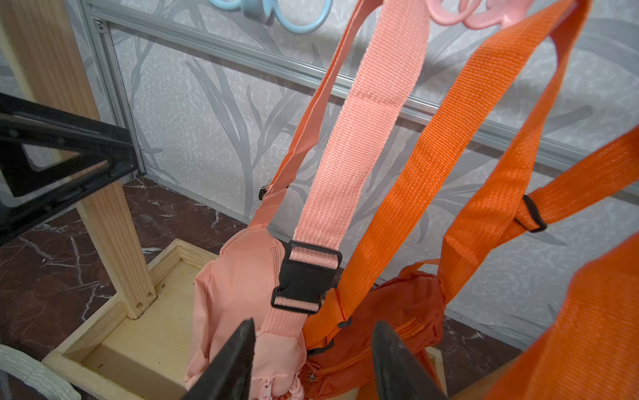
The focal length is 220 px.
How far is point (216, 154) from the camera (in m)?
0.599
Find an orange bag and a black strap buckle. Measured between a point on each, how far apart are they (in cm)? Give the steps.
Orange bag: at (390, 311), depth ~ 35.6 cm
Black strap buckle: at (304, 280), depth ~ 17.7 cm
Gap in the image plane ~ 16.8 cm
Depth gap = 35.6 - 17.7 = 17.9 cm
Total distance = sqrt(gap in the image plane**2 + depth gap**2) = sqrt(16.8**2 + 17.9**2) = 24.5 cm
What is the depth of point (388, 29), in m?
0.119
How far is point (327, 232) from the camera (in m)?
0.171
